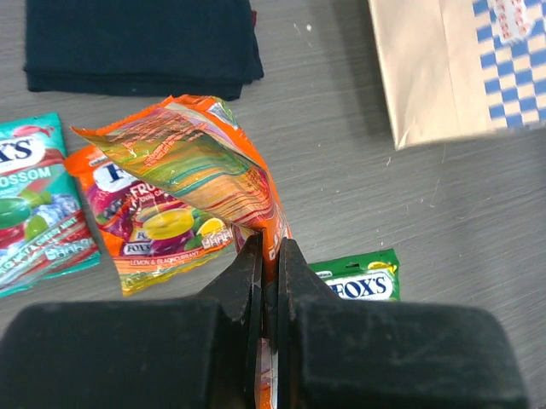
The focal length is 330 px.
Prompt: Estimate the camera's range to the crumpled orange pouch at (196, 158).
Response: 10.8 centimetres

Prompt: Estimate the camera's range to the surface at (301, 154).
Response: 42.7 centimetres

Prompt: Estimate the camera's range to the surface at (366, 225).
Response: 43.8 centimetres

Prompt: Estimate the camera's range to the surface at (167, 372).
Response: 3.0 centimetres

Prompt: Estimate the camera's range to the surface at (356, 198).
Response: 43.9 centimetres

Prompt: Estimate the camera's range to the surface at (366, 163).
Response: 44.8 centimetres

